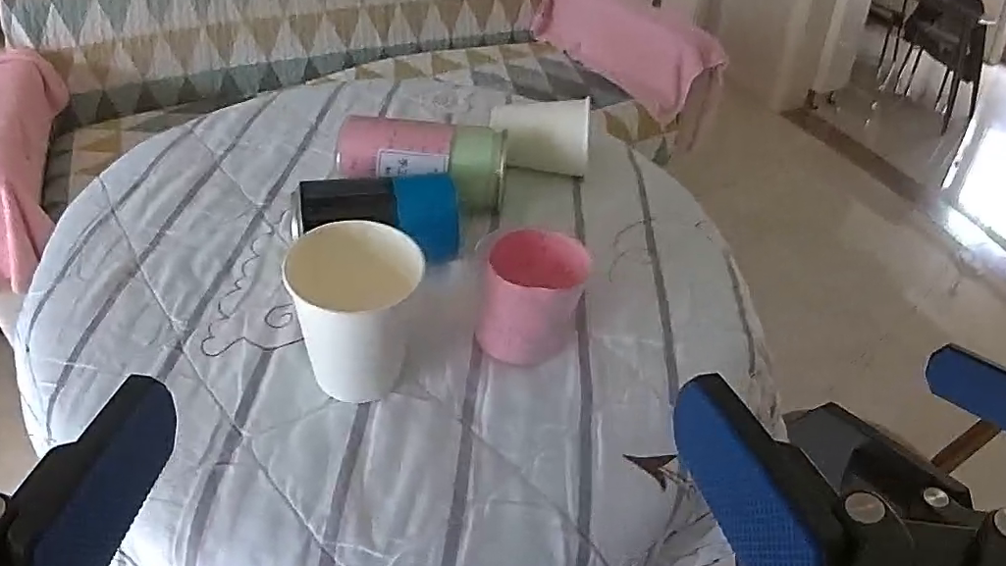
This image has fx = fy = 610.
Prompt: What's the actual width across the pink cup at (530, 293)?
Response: I'd put it at 5.5 cm.

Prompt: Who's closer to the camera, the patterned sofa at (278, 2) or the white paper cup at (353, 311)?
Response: Pretty sure it's the white paper cup.

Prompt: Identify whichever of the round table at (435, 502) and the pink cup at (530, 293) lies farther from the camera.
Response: The pink cup is deeper.

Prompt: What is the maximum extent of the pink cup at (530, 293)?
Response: It's about 8.4 cm long.

